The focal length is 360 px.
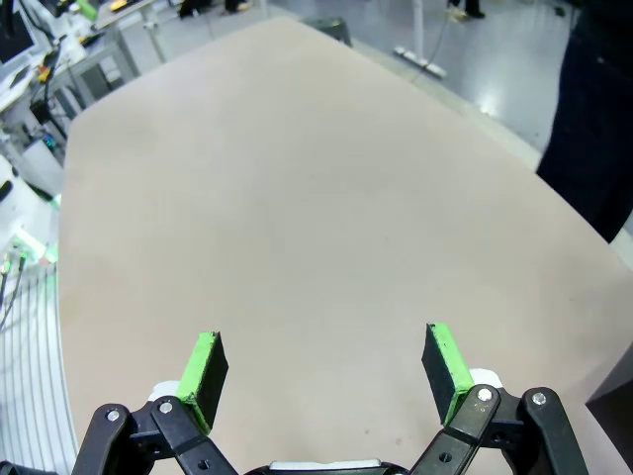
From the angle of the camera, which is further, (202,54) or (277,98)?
(202,54)

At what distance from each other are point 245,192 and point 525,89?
222.2cm

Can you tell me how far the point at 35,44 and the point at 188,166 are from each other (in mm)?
2744

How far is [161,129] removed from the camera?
0.566 m

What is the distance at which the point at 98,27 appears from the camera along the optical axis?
1.398 meters

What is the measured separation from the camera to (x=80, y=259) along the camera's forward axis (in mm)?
423

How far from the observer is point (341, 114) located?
1.620 feet

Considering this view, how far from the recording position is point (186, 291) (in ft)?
1.199

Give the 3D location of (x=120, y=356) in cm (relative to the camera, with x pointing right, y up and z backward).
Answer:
(-20.7, -11.6, -33.2)

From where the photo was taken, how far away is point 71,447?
408 mm

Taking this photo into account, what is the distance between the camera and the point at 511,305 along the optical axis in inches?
11.63

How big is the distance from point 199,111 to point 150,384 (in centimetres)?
45.5

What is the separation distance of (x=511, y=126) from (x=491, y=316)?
1.794 metres

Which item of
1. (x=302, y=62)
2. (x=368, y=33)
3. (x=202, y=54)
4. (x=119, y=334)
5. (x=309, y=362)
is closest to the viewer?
(x=309, y=362)

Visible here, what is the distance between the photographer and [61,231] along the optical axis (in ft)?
1.538

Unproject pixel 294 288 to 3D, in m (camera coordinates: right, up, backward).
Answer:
(-0.021, -0.039, -0.347)

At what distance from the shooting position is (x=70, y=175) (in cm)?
55.4

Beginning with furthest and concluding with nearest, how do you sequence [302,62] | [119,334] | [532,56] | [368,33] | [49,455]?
[368,33] → [532,56] → [302,62] → [49,455] → [119,334]

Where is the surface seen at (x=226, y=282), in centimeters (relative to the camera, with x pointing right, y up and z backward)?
(-9.3, -3.6, -36.3)

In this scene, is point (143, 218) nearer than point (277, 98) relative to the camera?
Yes

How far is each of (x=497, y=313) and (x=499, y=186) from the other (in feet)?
0.521

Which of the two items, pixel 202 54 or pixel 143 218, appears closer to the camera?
pixel 143 218

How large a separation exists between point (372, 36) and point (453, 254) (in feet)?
9.261
